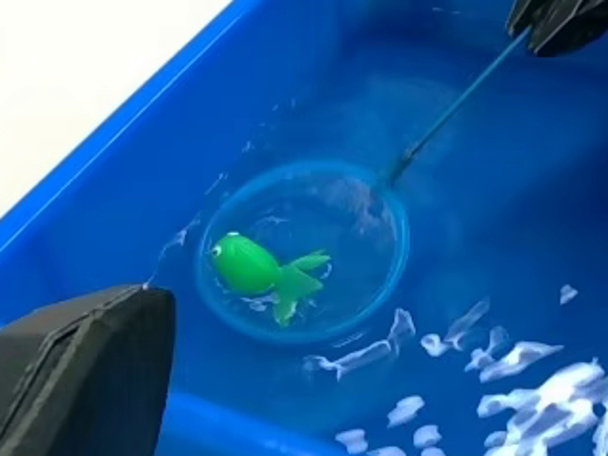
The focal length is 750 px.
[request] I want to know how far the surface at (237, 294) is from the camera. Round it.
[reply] I'd say 27 centimeters.
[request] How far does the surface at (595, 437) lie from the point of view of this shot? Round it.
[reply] Estimated at 22 centimeters.
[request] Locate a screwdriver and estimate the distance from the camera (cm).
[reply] I'd need a view that shows the screwdriver, and this one doesn't.
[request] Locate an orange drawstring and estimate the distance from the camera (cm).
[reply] I don't see any orange drawstring in this image.
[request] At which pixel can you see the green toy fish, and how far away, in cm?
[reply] (258, 266), 26 centimeters
